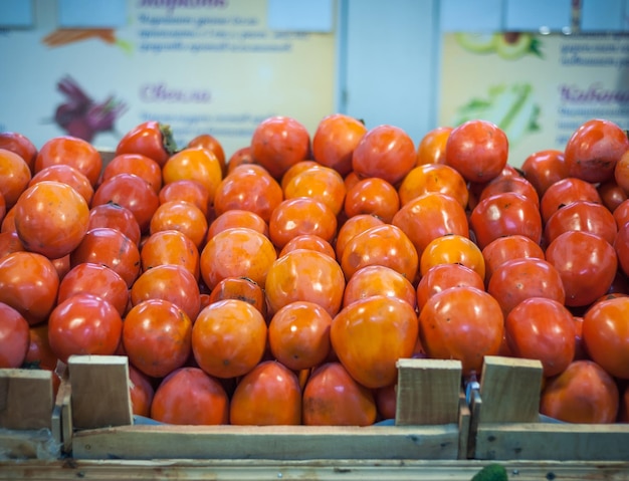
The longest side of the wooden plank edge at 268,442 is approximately 38.1 centimetres.
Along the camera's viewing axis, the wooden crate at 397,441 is 100.7 centimetres out.
